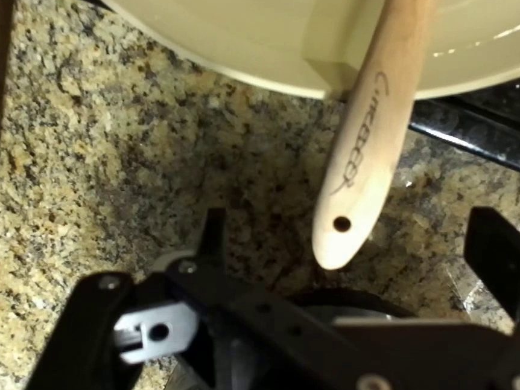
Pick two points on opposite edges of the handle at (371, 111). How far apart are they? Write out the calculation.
Physical size ≈ 2.0 cm
Endpoints: (348, 104), (407, 123)
Size in pixels = √((407 − 348)² + (123 − 104)²) = 62 px
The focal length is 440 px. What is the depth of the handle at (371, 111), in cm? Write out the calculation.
Distance = focal length × physical size ÷ size in pixels = 440 × 2.0 ÷ 62 = 14.2 cm
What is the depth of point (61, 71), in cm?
30.0
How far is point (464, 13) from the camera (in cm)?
17.5
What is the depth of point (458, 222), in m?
0.296
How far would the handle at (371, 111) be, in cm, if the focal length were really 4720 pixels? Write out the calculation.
Distance = focal length × physical size ÷ size in pixels = 4720 × 2.0 ÷ 62 = 152.3 cm
